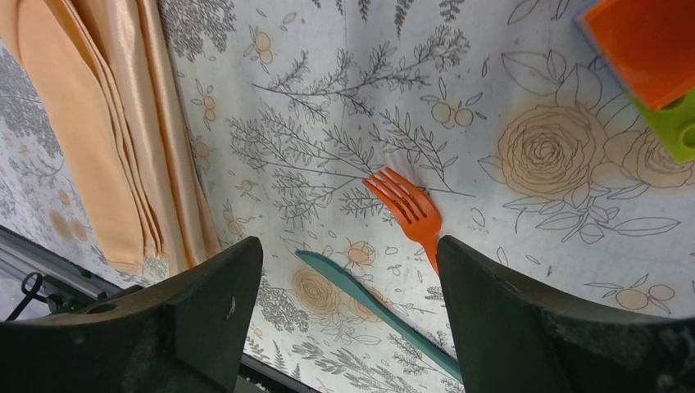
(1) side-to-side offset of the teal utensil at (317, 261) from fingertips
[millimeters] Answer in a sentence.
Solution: It comes to 21 mm to the left.
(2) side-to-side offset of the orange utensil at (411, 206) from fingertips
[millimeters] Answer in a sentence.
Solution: It comes to 33 mm to the right.
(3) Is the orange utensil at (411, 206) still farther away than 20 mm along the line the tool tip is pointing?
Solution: Yep
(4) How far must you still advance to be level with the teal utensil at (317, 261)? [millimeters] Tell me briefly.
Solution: 39 mm ahead.
